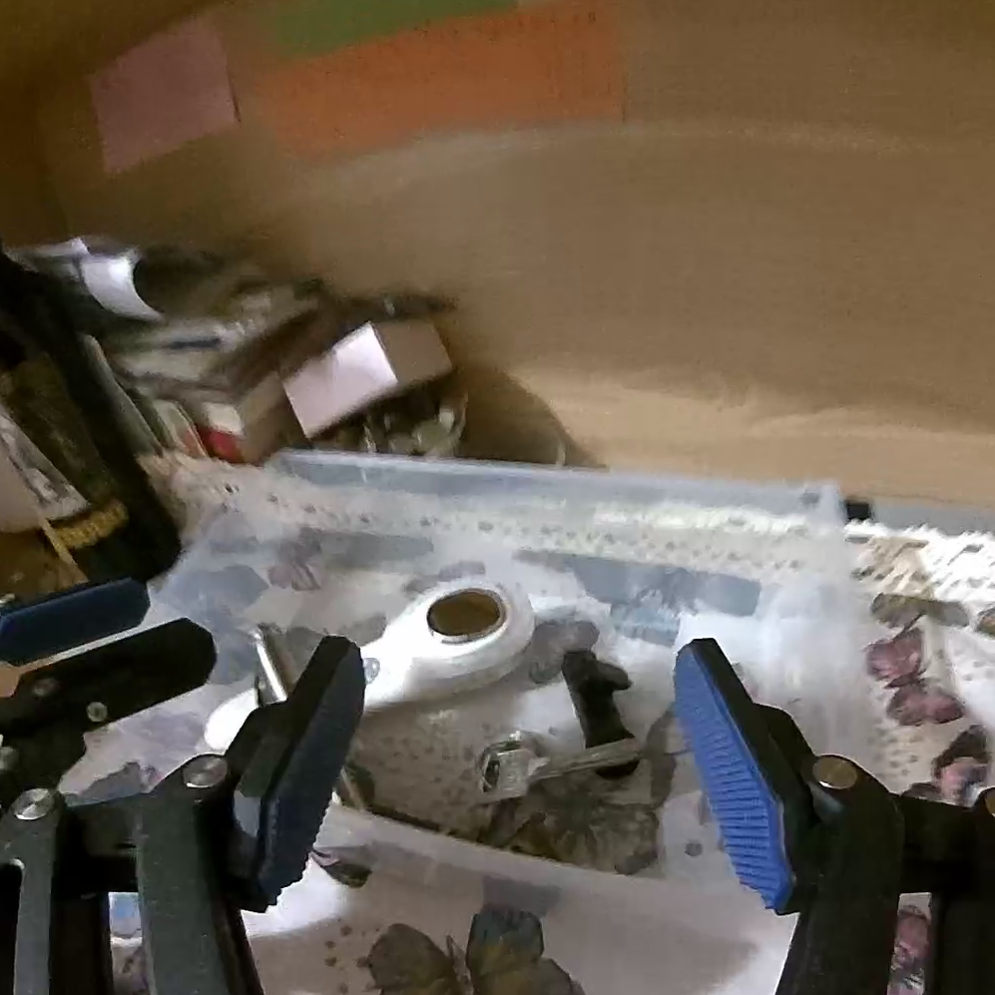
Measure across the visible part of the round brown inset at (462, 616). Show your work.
Physical span ≈ 3.1 cm
Edge pixels: (428, 626), (504, 605)
Span in the image = √((504 − 428)² + (626 − 605)²) = 79 px
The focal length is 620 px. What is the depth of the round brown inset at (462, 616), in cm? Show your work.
Distance from the camera = focal length × physical span / span in the image = 620 × 3.1 / 79 = 24.3 cm
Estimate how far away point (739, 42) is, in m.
0.213
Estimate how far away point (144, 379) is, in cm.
29.8
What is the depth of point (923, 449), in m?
0.307
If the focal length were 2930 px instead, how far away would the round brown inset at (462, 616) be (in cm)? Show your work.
Distance from the camera = focal length × physical span / span in the image = 2930 × 3.1 / 79 = 115.0 cm
